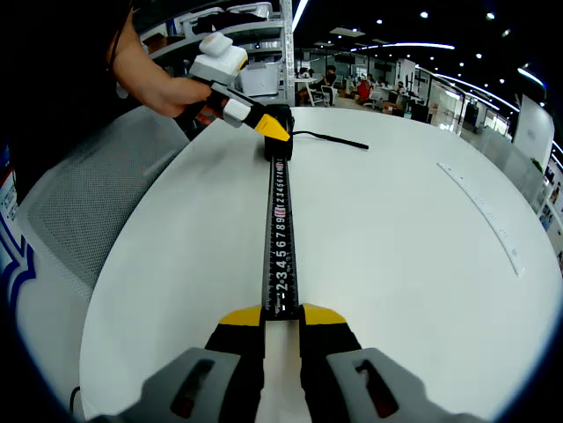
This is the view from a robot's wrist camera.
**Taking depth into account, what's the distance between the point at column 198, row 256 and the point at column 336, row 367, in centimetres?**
15.5

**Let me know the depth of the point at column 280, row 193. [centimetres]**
20.6

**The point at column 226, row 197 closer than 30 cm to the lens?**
Yes

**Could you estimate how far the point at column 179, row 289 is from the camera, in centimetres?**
13.8

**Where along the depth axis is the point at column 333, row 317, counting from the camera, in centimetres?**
8.5

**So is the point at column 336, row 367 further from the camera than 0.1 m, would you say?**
No

